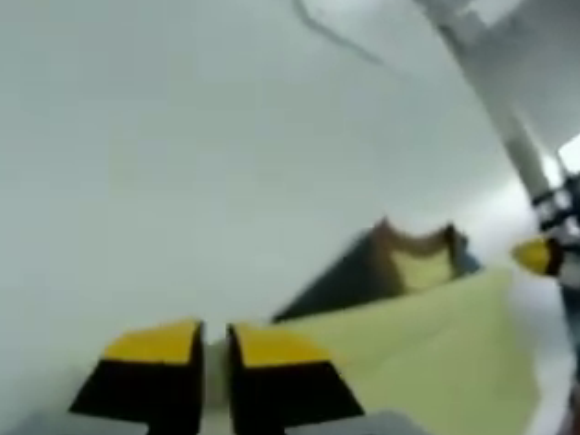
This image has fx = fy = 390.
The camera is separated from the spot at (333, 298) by 19.4 cm.
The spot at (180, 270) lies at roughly 14.8 cm from the camera.
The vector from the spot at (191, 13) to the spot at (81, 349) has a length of 20.9 cm.
